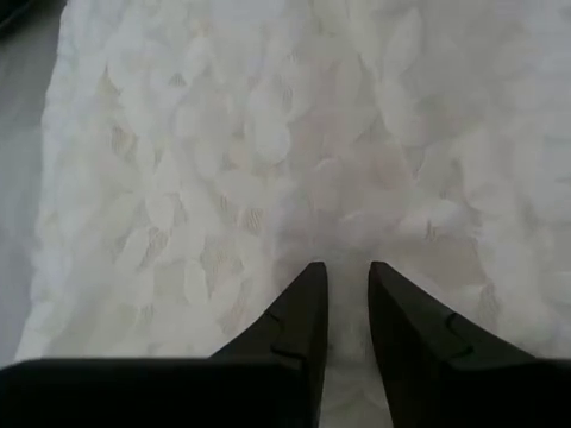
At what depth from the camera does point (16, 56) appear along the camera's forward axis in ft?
0.725

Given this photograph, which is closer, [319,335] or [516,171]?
[319,335]

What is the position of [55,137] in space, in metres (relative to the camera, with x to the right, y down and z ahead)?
(-0.094, -0.031, 0.162)

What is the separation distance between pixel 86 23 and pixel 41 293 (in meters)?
0.109

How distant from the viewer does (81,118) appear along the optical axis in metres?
0.158

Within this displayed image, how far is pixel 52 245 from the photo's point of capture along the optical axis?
15.0 cm

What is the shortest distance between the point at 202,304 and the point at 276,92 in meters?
0.079

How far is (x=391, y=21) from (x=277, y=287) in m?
0.104

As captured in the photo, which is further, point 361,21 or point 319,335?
point 361,21

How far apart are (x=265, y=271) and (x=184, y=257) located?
0.030m

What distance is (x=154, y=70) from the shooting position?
0.505 ft

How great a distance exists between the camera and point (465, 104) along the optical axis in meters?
0.122

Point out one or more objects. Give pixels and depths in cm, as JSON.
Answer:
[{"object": "white garment", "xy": [342, 257], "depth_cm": 11.8}]

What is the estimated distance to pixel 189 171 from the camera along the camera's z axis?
14.1 centimetres

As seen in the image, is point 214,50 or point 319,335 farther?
point 214,50

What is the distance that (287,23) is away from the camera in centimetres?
14.9

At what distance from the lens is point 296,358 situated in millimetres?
57

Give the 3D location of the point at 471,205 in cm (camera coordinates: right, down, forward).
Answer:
(5.5, -0.3, 11.1)
